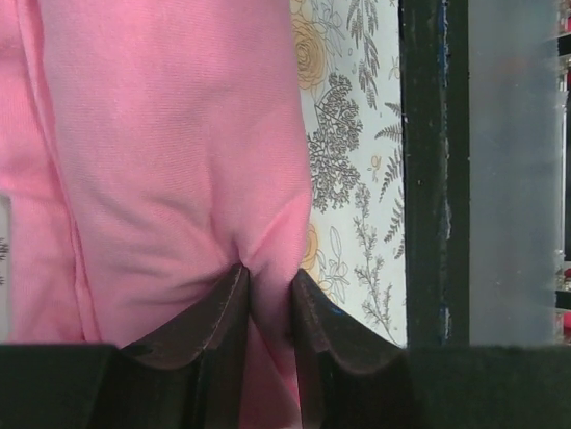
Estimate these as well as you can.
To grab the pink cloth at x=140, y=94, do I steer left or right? The lateral correction needed for the pink cloth at x=140, y=94 is to the left.
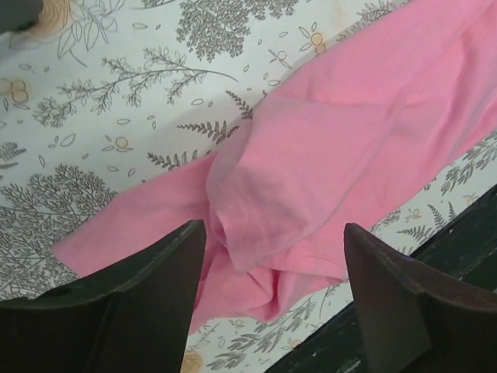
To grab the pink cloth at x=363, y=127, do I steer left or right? The lateral correction needed for the pink cloth at x=363, y=127 is to the right.
